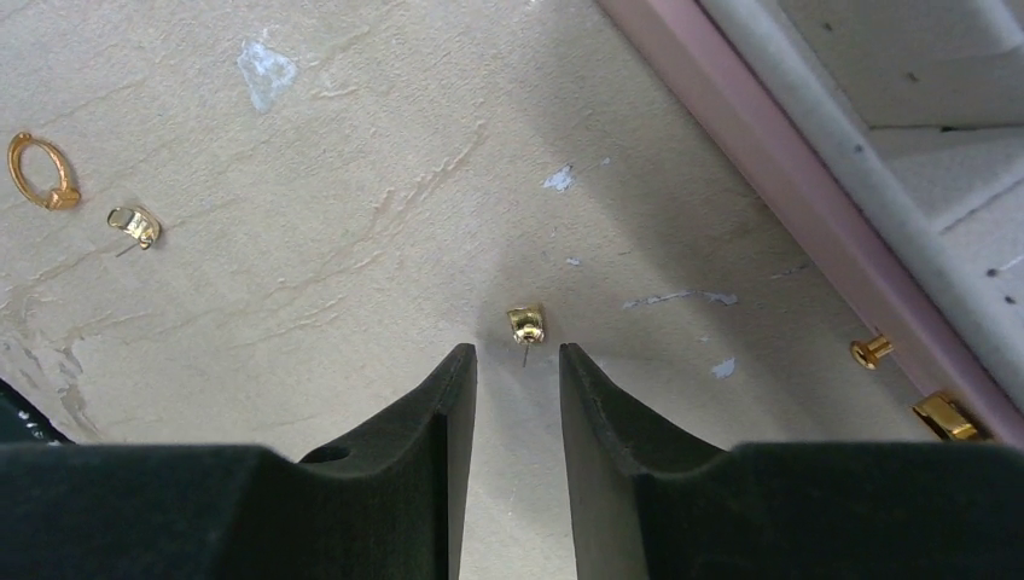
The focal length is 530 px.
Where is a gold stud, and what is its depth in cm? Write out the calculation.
Location: (133, 220)
Endpoints: (114, 208), (156, 239)
Size in pixels = sqrt((156 - 114)**2 + (239 - 208)**2) = 52 px
Real size ~ 1.6 cm
Depth = focal length * real size / size in pixels = 530 * 1.6 / 52 = 16.3 cm
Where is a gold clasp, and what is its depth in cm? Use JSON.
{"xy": [62, 199], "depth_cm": 16.7}
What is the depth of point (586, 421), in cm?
9.2
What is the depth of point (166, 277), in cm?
17.3
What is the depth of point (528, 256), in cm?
14.8
